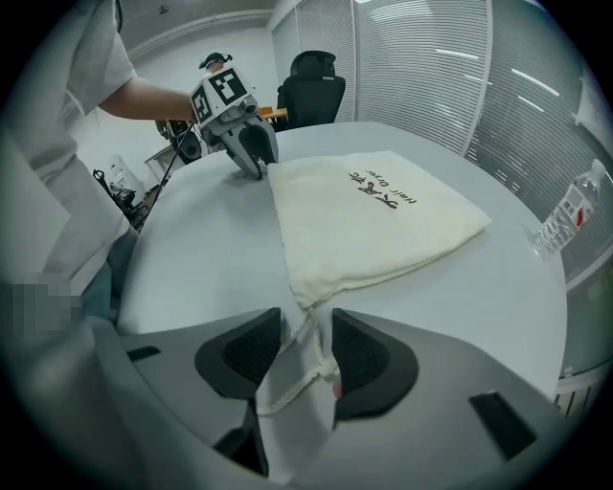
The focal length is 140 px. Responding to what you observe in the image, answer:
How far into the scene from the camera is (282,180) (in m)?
0.216

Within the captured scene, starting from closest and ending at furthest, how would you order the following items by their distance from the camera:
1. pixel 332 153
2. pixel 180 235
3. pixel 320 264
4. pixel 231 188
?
pixel 320 264
pixel 180 235
pixel 231 188
pixel 332 153

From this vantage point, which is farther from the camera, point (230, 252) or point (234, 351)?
point (230, 252)

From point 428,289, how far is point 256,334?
14.8cm

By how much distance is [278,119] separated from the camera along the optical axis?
1894 millimetres

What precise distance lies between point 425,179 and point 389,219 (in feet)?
0.539

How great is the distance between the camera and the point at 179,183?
326 millimetres

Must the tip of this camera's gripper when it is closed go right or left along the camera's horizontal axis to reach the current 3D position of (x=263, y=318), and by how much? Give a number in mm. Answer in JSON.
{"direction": "left", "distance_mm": 24}

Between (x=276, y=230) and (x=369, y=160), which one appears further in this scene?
(x=369, y=160)

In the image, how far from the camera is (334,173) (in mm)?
229

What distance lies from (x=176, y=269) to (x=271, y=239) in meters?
0.136

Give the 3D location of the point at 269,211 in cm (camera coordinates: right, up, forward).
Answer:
(-5.4, 4.3, 19.5)

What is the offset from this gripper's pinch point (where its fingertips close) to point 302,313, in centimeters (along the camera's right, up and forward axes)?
(0.2, -0.6, 0.5)

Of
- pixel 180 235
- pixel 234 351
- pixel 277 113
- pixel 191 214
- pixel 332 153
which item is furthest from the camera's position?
pixel 277 113

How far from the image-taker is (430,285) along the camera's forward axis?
0.364 feet

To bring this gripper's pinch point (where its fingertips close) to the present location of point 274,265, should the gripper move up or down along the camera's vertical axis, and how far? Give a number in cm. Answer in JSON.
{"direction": "up", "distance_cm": 2.9}

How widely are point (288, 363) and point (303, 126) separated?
1.082m

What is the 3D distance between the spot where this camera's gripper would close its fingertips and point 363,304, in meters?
0.053

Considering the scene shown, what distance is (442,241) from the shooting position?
0.425ft

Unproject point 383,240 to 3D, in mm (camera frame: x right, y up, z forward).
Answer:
(75, 1, 134)

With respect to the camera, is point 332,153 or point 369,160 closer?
point 369,160

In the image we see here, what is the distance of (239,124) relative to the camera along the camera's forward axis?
0.194m

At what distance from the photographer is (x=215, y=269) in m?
0.145

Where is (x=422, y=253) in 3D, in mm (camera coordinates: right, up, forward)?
(116, -11, 124)

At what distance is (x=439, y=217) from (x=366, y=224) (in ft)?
0.361

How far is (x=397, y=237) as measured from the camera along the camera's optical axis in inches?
5.34

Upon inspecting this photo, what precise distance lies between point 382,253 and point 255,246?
13.4cm
